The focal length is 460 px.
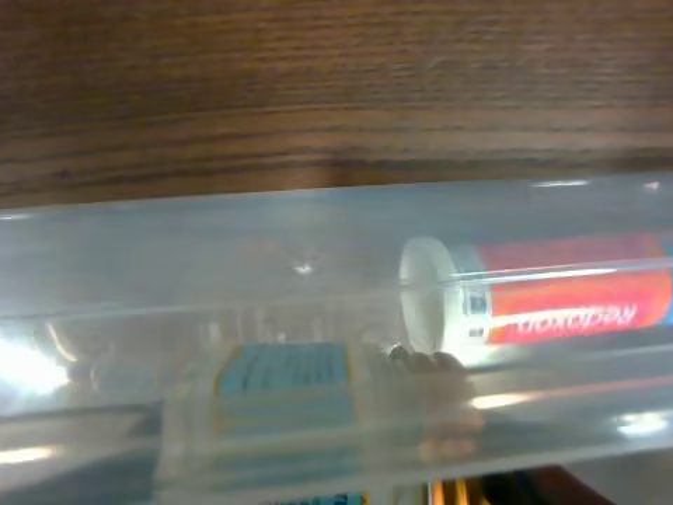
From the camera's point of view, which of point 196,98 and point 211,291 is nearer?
point 196,98

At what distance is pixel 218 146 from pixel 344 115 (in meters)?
0.04

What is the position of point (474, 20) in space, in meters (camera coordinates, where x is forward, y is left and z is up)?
(0.122, -0.037, 0.062)

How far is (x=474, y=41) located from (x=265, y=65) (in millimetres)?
57

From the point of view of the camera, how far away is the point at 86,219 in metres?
0.13

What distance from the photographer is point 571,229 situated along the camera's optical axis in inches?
5.87

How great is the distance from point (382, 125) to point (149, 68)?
0.06 metres

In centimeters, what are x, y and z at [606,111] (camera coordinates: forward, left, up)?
(13.8, -8.1, 4.3)

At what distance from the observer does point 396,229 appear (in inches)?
5.59

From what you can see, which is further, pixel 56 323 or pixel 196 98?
pixel 56 323

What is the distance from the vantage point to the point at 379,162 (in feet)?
0.44

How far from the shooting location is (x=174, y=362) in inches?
5.89

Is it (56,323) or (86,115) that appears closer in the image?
(86,115)

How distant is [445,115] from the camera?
13.1 centimetres

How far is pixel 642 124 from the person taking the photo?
0.14 metres

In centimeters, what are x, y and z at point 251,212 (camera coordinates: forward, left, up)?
(13.4, 2.5, 1.2)

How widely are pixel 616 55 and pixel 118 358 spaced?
178mm

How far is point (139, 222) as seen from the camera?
0.13 m

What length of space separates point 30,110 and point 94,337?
70mm

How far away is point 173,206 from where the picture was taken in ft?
0.43

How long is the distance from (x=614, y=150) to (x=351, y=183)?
0.08m
